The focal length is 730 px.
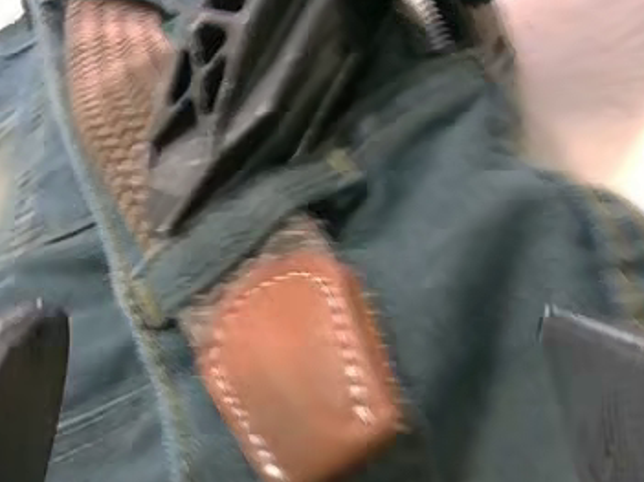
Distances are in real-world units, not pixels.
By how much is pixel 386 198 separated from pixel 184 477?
6.8 centimetres

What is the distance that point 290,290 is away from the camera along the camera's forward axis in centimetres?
12.3

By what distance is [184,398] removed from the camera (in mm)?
132

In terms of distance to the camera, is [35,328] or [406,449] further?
[406,449]

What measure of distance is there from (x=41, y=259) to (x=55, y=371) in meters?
0.124

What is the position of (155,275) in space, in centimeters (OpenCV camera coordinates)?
(-3.2, 0.7, 13.8)

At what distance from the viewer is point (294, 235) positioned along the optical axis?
13.1 cm

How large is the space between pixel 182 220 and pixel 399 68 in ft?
0.191

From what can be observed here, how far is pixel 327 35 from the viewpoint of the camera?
5.82 inches

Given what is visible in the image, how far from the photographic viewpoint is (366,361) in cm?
11.1

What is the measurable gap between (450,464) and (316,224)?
4.8cm

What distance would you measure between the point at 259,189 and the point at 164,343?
0.035 metres

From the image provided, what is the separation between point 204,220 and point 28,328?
0.185ft

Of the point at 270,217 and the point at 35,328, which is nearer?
the point at 35,328

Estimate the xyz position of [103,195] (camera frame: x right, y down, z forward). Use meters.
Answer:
(-0.047, -0.010, 0.153)

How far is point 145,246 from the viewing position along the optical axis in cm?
14.1

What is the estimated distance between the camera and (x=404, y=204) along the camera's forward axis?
149 mm

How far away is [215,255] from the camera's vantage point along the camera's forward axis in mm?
133

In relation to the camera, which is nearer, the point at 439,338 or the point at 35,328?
the point at 35,328

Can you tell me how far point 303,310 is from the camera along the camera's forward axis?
120mm

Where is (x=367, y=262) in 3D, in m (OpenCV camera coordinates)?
(0.009, 0.004, 0.143)
